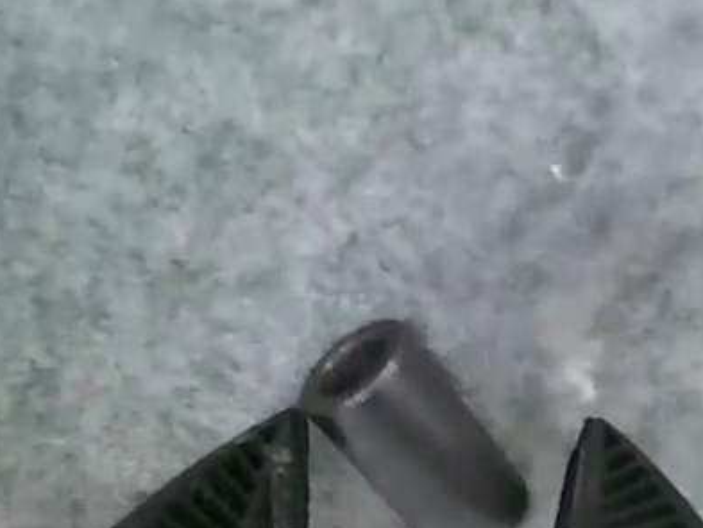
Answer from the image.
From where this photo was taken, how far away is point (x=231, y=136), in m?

It's roughly 0.109 m from the lens.

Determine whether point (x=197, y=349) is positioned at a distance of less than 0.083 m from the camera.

no

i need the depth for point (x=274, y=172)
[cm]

Roughly 11.1 cm from the viewpoint.

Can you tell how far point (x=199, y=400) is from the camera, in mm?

Depth: 123 mm.

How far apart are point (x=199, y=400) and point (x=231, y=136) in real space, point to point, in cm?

The distance is about 4.1 cm.

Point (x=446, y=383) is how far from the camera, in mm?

118 mm.

